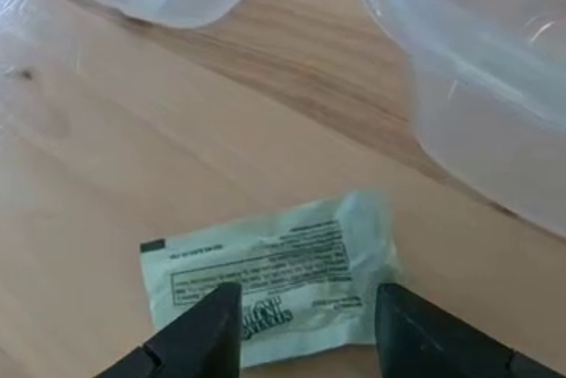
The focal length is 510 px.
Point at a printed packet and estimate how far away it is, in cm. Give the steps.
Location: (267, 275)
Edges: (150, 315), (397, 260)
Span in the image = sqrt((397 - 150)^2 + (315 - 260)^2) = 253 px
True span ≈ 6.0 cm
Distance from the camera = focal length * true span / span in the image = 510 * 6.0 / 253 = 12.1 cm
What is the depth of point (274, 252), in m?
0.12
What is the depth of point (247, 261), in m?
0.12
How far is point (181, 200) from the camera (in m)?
0.13
